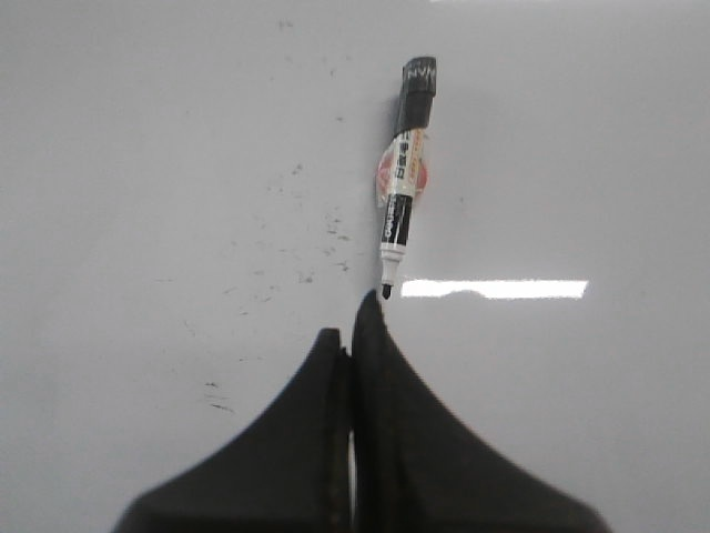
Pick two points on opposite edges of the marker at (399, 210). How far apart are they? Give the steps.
Actual span ≈ 13.9 cm
Edges: (387, 298), (422, 56)
Span in pixels = √((422 − 387)² + (298 − 56)²) = 245 px
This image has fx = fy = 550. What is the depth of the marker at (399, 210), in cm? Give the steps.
Depth = focal length × actual span ÷ span in pixels = 550 × 13.9 ÷ 245 = 31.2 cm
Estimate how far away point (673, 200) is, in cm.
32.7
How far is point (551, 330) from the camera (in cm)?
31.7
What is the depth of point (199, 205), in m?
0.33
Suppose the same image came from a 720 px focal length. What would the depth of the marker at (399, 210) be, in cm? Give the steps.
Depth = focal length × actual span ÷ span in pixels = 720 × 13.9 ÷ 245 = 40.8 cm
